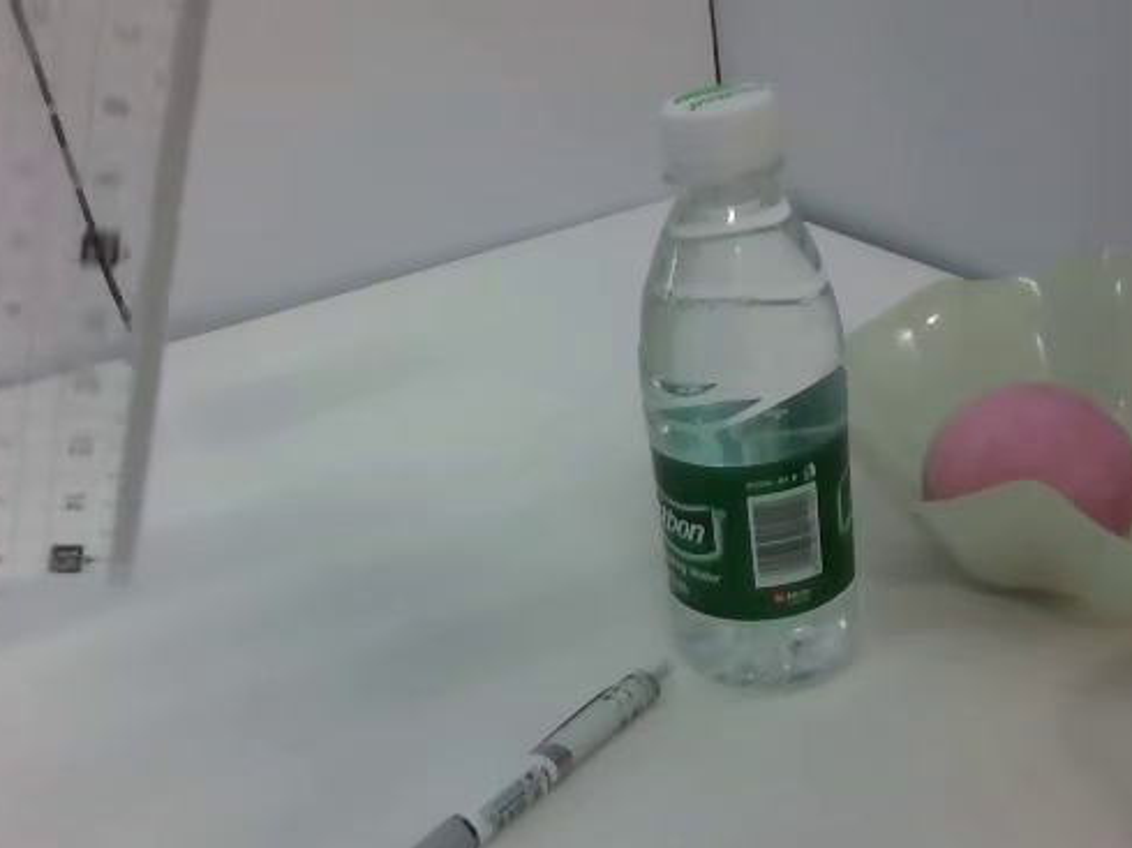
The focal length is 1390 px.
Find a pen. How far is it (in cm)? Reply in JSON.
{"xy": [490, 809], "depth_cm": 40.4}
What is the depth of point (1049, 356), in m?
0.555
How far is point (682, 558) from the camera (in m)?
0.433
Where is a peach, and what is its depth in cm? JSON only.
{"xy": [1033, 458], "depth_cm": 44.1}
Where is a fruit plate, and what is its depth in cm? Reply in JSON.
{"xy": [1126, 313], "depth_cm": 54.6}
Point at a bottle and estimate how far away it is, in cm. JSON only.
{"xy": [745, 417], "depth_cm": 39.7}
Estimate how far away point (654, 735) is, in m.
0.436
